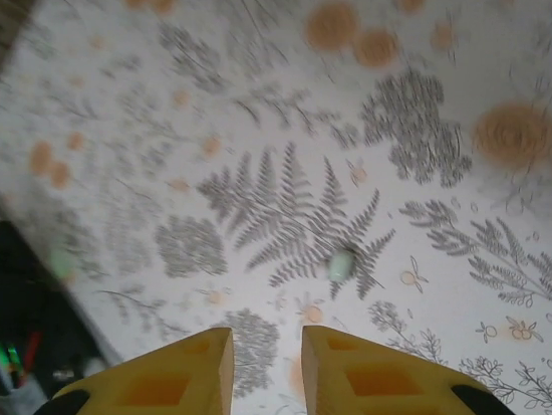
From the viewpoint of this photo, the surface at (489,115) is 24.0 cm away.
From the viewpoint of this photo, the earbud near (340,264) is 25.6 cm away.
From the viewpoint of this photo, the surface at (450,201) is 24.4 cm away.
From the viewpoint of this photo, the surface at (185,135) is 33.4 cm away.
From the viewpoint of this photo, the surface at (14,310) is 34.4 cm away.
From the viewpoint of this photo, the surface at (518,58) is 23.7 cm away.
